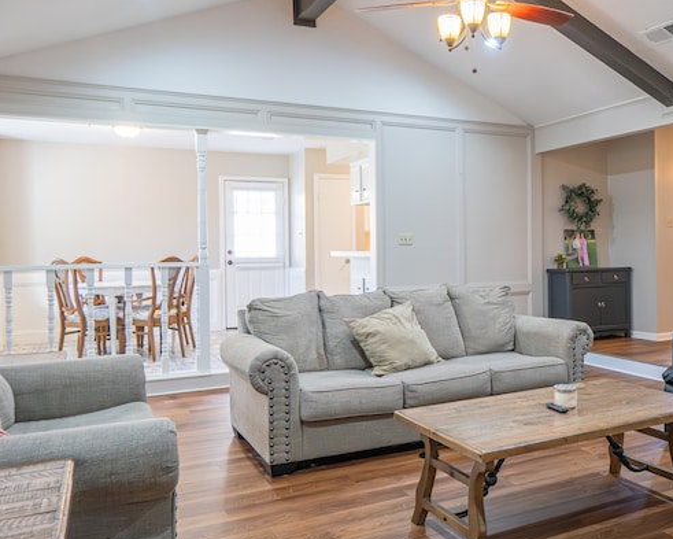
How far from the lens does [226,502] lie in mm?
2843

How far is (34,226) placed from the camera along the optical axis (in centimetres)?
778

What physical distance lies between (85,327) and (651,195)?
6434mm

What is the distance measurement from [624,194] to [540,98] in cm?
212

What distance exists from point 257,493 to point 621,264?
589 cm

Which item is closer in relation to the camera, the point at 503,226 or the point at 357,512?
the point at 357,512

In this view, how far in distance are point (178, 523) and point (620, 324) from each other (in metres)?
5.92

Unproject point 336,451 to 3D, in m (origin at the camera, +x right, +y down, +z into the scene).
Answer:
(0.00, 1.03, 3.26)

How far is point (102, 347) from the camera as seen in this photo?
20.0 ft

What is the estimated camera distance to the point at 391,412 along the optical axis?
131 inches

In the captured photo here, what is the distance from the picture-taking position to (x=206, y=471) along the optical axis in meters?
3.25

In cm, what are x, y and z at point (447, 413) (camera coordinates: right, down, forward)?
(50, 65, 257)

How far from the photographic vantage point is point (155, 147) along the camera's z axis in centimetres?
823

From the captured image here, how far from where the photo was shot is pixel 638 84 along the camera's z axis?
4.68 m

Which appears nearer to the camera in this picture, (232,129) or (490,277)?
(232,129)

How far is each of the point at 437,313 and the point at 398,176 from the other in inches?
83.1

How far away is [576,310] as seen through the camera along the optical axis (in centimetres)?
643

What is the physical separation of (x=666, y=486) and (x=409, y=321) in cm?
169

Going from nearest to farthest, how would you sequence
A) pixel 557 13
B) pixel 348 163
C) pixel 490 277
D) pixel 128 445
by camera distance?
pixel 128 445 < pixel 557 13 < pixel 490 277 < pixel 348 163

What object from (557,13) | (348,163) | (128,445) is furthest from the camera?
(348,163)

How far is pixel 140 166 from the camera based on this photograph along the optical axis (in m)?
8.24

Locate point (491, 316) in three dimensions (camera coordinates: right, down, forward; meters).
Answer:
(1.15, 0.34, 4.19)
